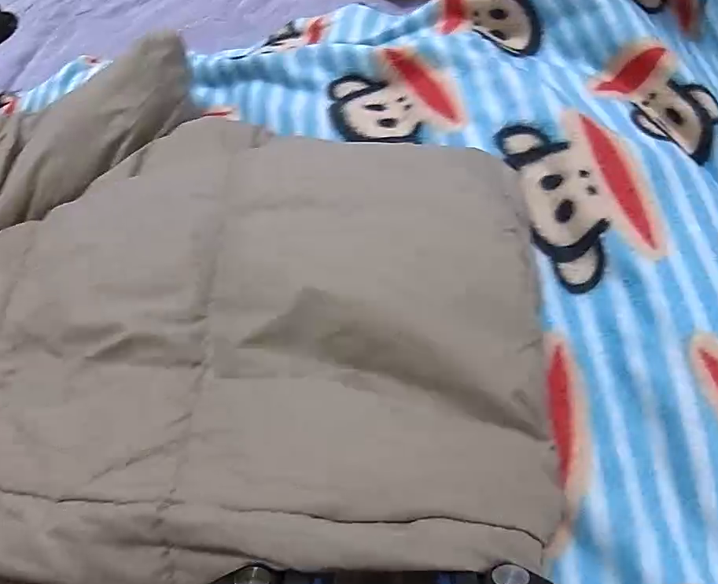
The 3D distance between the surface at <313, 573> and the surface at <318, 42> comes to 31.2 centimeters.
The distance from the camera to the surface at <315, 258> is 13.4 centimeters.
Checking the surface at <590, 106> against the surface at <95, 394>, the farther from the camera turns out to be the surface at <590, 106>.
The scene depth at the surface at <318, 42> is 29.6 centimeters.
The scene depth at the surface at <346, 412> is 11.3 centimeters.
Between the surface at <166, 267> and the surface at <313, 573>, the one that comes first in depth is the surface at <313, 573>.
